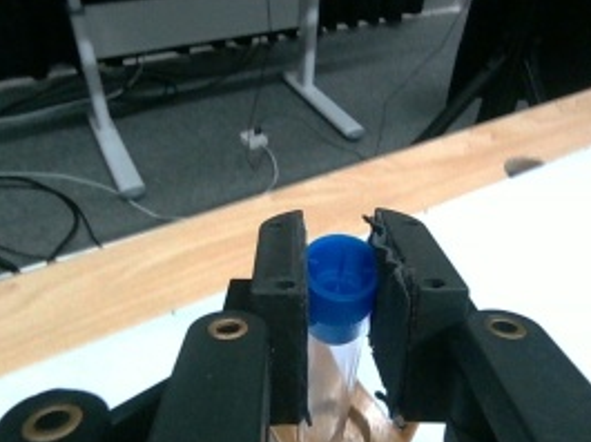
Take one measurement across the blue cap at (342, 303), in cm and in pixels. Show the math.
Actual span ~ 2.1 cm
Edges: (342, 235), (342, 342)
Span in the image = 342 - 235 = 107 px
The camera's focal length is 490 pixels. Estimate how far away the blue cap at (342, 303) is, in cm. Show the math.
Distance from the camera = focal length * actual span / span in the image = 490 * 2.1 / 107 = 9.6 cm
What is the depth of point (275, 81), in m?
1.888
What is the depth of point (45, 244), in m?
1.207
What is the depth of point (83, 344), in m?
0.289
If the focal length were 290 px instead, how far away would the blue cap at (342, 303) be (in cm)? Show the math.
Distance from the camera = focal length * actual span / span in the image = 290 * 2.1 / 107 = 5.7 cm
